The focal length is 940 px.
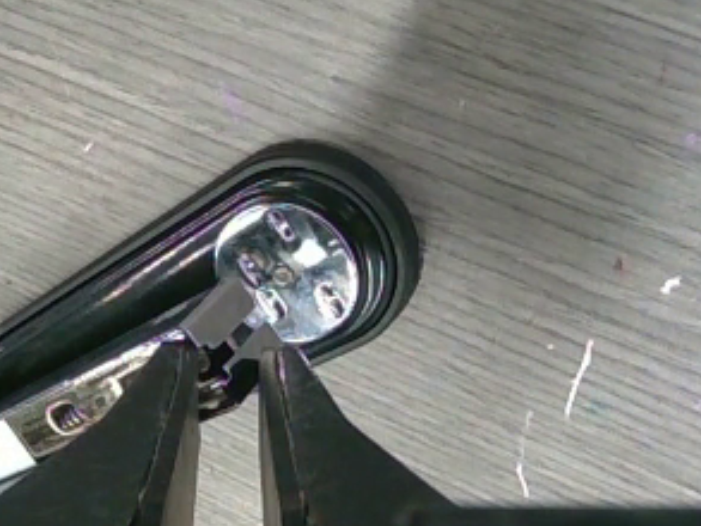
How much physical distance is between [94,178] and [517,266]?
87 mm

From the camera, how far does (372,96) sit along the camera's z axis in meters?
0.167

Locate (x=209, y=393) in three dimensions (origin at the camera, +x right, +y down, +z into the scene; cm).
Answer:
(-2.4, 2.2, 15.8)

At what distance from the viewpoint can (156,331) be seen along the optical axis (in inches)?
6.27

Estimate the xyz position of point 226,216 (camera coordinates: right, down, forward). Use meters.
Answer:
(-0.023, -0.009, 0.175)

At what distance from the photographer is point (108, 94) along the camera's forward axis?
18.1cm

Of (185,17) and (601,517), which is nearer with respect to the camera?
(601,517)

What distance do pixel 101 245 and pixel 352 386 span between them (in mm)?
61

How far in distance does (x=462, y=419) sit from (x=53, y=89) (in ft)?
0.346

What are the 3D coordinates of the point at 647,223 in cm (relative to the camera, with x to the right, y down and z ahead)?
(4.9, -0.7, 16.3)

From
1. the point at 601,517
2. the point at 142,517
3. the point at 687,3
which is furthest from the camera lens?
the point at 687,3

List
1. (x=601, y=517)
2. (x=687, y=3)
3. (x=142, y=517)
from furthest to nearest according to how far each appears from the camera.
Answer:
(x=687, y=3) → (x=142, y=517) → (x=601, y=517)

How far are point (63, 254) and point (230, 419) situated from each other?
0.170ft

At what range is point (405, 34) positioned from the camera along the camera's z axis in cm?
16.1

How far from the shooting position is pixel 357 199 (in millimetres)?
170

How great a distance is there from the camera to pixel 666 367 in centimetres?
17.4

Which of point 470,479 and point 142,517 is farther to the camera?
point 470,479

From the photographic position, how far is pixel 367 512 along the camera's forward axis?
0.267ft

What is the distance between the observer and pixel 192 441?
0.389ft

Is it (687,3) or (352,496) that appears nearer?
(352,496)

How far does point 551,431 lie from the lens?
0.186 metres

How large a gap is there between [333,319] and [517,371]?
37 mm

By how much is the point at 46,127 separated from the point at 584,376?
11.7 cm
